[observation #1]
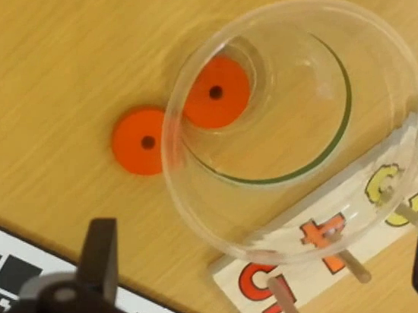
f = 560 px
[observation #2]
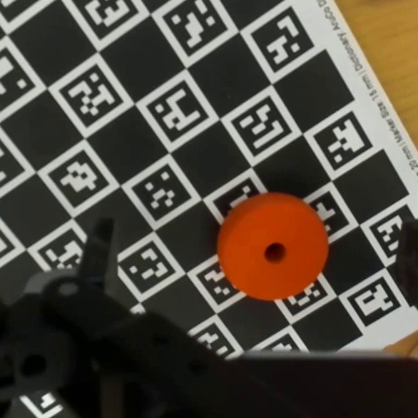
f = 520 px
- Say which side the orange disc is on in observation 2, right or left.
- right
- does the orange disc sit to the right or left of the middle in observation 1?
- left
